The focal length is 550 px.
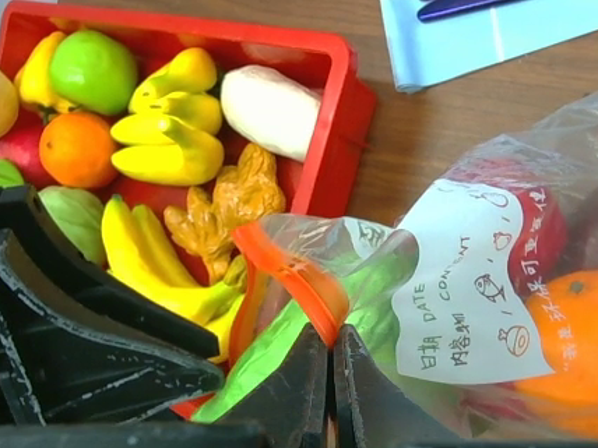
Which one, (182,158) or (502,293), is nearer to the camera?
(502,293)

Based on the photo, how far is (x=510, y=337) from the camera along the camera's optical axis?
19.7cm

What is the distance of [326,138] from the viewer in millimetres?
361

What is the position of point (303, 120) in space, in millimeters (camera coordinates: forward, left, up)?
(406, -4, 74)

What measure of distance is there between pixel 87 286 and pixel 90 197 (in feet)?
1.05

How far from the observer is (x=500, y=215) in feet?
0.71

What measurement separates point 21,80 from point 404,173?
405 millimetres

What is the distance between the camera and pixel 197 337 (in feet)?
0.93

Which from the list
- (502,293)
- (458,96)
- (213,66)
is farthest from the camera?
(213,66)

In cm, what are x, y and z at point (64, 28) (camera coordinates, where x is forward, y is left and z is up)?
(57.6, 23.2, 19.3)

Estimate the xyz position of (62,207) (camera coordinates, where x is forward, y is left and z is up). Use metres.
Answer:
(0.533, 0.222, 0.015)

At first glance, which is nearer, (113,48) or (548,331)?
(548,331)

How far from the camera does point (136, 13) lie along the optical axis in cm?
48.2

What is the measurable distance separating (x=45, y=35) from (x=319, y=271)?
0.57m

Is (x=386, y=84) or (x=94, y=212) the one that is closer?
(x=386, y=84)

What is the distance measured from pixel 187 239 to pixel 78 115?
174 millimetres

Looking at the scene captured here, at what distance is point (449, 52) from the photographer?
0.40 m

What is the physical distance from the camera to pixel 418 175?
0.41 meters

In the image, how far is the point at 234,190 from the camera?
0.47m

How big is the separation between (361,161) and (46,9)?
35.1cm

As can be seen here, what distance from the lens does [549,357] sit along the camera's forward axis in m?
0.20

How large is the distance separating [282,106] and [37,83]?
294 mm

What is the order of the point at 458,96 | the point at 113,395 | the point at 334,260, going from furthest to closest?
1. the point at 458,96
2. the point at 113,395
3. the point at 334,260
